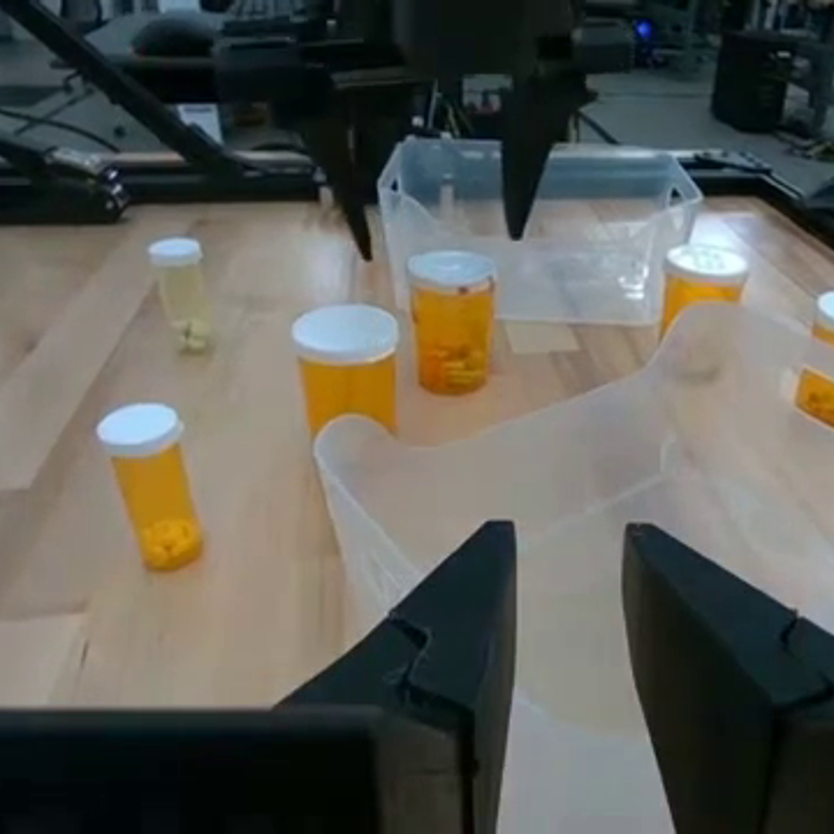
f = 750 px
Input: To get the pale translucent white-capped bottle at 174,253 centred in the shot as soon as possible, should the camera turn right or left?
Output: left
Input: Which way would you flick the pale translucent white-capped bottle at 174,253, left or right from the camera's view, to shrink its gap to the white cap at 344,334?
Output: right
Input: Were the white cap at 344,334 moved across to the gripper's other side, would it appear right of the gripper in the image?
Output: yes
